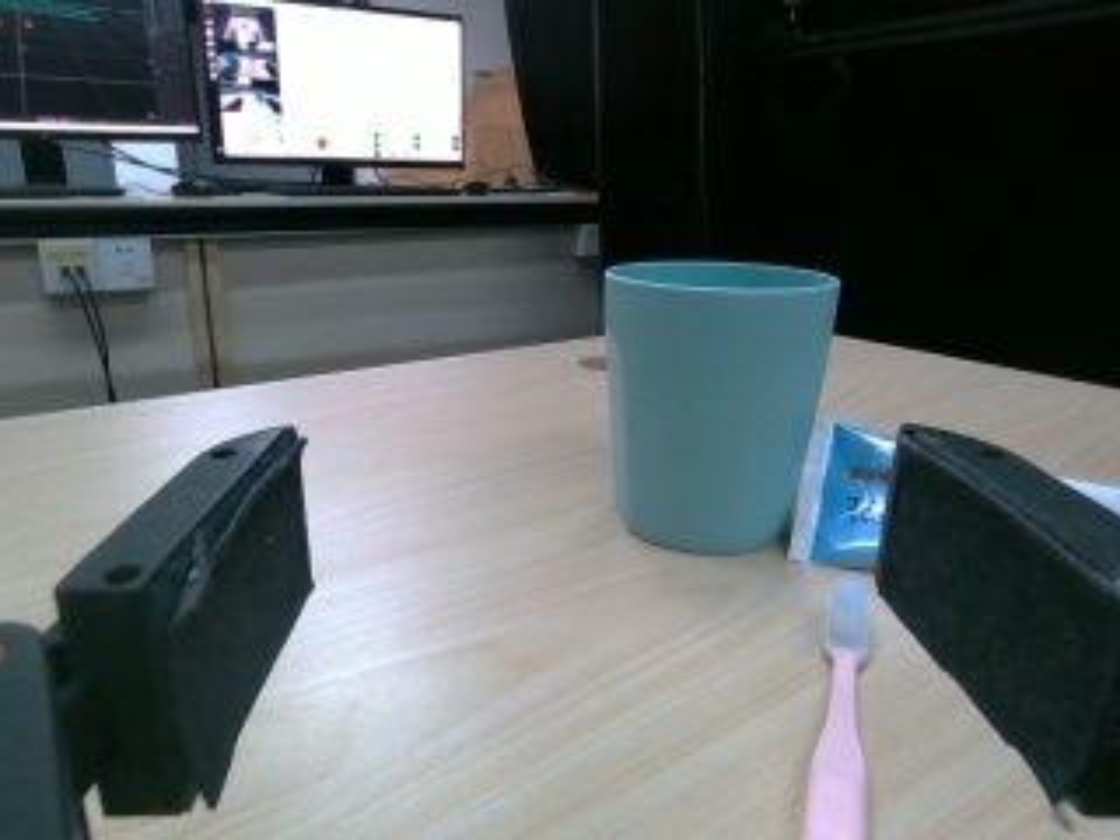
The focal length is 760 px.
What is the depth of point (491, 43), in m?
2.929
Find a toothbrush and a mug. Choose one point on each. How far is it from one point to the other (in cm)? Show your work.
Toothbrush: pixel (841, 712), depth ≈ 19.8 cm
Mug: pixel (719, 404), depth ≈ 26.0 cm
Offset across the image ≈ 8.4 cm
Depth offset = 26.0 - 19.8 = 6.2 cm
Distance = sqrt(offset across the image^2 + depth offset^2) = sqrt(8.4^2 + 6.2^2) = 10.4 cm
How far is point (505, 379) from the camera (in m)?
0.527
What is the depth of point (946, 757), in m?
0.187
